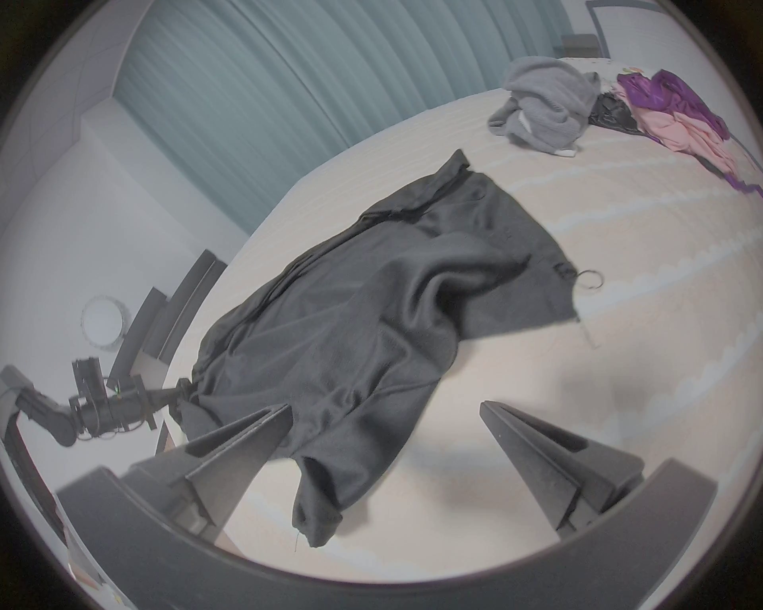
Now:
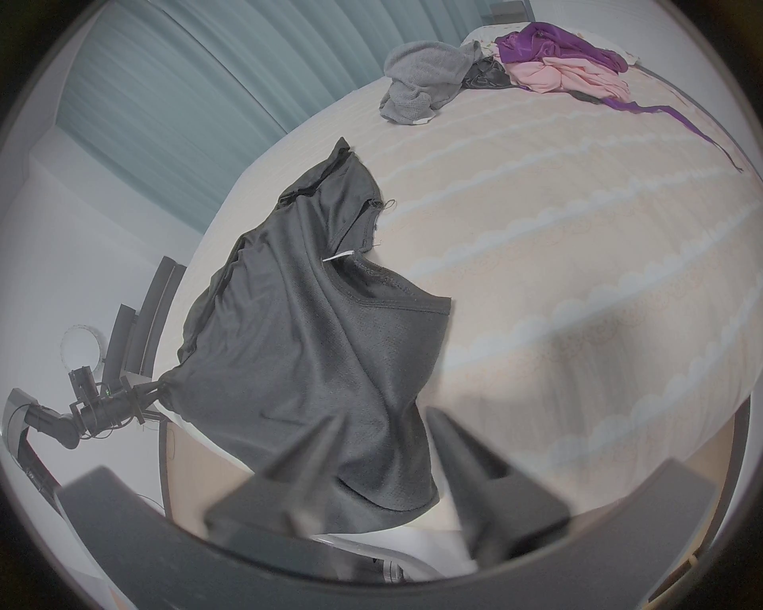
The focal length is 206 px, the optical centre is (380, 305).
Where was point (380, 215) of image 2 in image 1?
[576, 292]
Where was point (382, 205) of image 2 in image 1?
[574, 275]
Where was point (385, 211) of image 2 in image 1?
[582, 287]
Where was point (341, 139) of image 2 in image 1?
[458, 152]
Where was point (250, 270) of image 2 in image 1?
[310, 316]
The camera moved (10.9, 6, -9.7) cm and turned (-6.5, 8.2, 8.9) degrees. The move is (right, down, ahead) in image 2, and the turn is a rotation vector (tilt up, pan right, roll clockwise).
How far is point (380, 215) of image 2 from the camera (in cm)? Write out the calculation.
Same point in image 1: (576, 292)
Lens distortion: too large to triangulate
Depth by eye ≈ 21.4 cm
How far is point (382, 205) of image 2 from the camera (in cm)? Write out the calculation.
Same point in image 1: (574, 275)
Lens distortion: too large to triangulate
Depth by eye ≈ 21.8 cm
